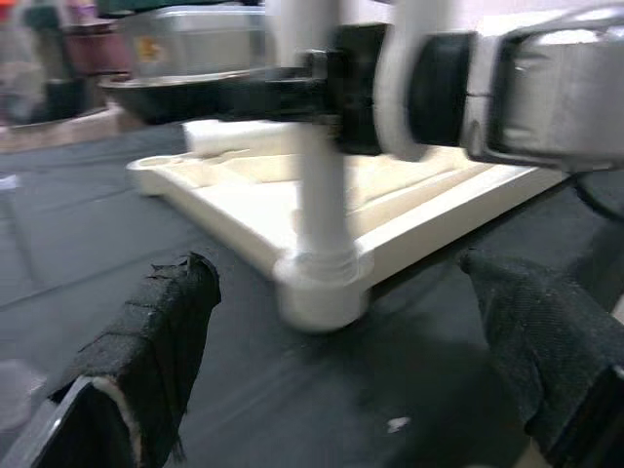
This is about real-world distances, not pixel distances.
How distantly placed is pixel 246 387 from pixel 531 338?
16.7 centimetres

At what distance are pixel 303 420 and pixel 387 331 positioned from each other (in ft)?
0.253

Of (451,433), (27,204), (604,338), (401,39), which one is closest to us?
(604,338)

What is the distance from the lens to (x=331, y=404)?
196mm

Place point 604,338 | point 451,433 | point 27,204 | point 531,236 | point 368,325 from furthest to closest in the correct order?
1. point 27,204
2. point 531,236
3. point 368,325
4. point 451,433
5. point 604,338

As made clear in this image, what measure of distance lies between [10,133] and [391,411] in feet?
3.366

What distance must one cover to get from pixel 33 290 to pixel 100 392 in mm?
324

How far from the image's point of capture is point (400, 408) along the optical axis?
0.191 metres

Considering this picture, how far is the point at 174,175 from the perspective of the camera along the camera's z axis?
40.2 centimetres

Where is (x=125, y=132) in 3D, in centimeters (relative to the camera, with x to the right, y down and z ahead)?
(-40.4, -22.2, 84.4)

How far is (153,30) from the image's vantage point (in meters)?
0.815

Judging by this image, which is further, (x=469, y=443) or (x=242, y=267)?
(x=242, y=267)

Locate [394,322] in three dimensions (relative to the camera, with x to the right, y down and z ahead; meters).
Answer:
(0.051, 0.055, 0.243)

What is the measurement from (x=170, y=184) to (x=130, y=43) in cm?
62.3

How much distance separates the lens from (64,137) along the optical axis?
33.96 inches

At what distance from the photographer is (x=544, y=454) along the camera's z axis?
6.5 cm

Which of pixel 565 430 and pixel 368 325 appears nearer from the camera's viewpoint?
pixel 565 430

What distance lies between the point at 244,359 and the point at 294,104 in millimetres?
152

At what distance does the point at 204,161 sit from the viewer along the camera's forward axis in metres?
0.426

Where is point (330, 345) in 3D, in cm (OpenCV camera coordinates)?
(1.1, 6.6, 23.1)

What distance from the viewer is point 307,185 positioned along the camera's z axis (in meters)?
0.177

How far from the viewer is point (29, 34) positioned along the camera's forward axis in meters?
0.892

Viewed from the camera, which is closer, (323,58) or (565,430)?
(565,430)
